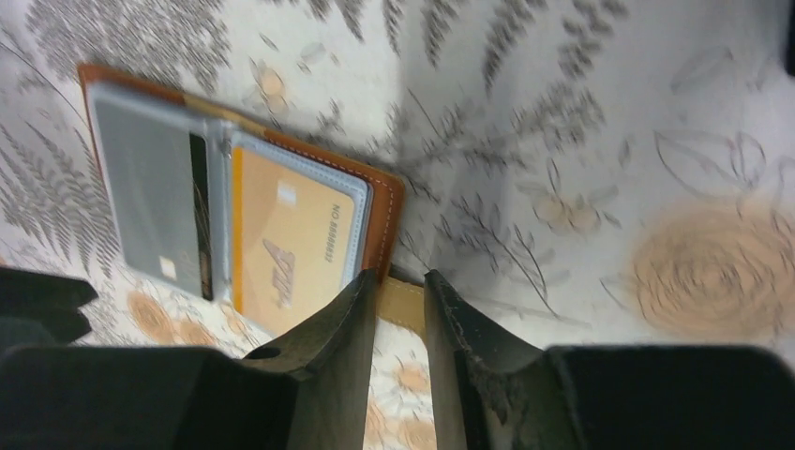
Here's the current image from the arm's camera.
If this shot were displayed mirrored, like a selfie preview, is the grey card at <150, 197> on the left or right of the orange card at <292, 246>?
right
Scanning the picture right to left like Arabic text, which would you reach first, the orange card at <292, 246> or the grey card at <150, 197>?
the orange card
